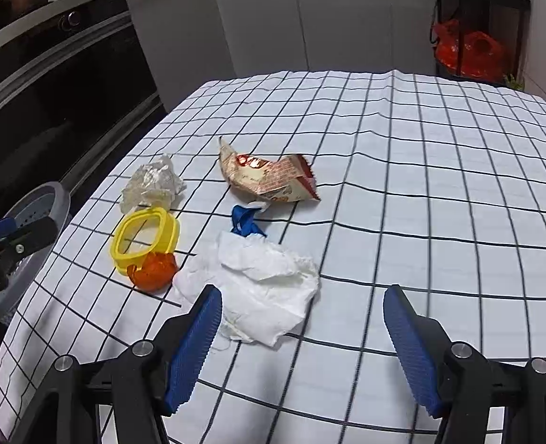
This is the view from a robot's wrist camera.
Answer this for the image: the surface at <289, 362> closer to the camera than the surface at <404, 96>?
A: No B: Yes
=> B: Yes
Answer this for the image: the surface at <316, 397> closer to the camera than the surface at <334, 323>?
A: No B: Yes
=> B: Yes
Answer this for the image: the surface at <316, 175> closer to the camera than the surface at <279, 361>?
A: No B: Yes
=> A: No
How far does the surface at <321, 192> lie from the point of view of this shot?
A: 8.4 centimeters B: 4.8 centimeters C: 25.6 centimeters D: 14.7 centimeters
=> C: 25.6 centimeters
Estimate the distance that separates the surface at <404, 96> and the surface at <279, 361>.
A: 21.4 centimeters B: 38.0 centimeters
=> B: 38.0 centimeters
